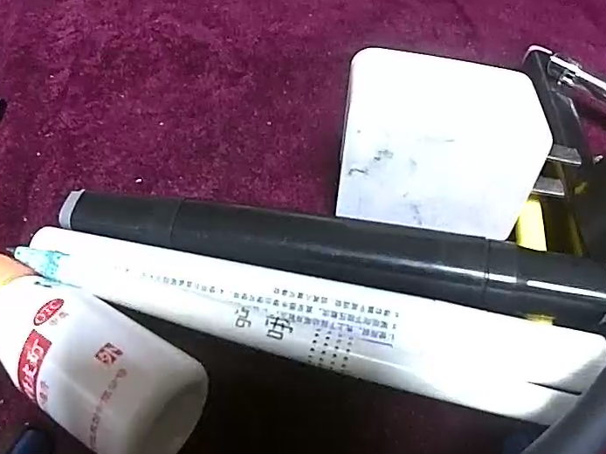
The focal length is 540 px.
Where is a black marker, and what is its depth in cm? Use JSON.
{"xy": [342, 244], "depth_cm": 12.2}
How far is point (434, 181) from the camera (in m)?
0.128
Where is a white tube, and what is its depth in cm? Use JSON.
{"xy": [325, 327], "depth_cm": 11.2}
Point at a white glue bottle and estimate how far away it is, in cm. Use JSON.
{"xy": [96, 362], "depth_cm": 9.6}
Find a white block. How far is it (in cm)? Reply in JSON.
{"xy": [443, 144], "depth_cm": 11.9}
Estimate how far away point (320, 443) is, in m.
0.113
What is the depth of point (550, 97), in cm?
16.7
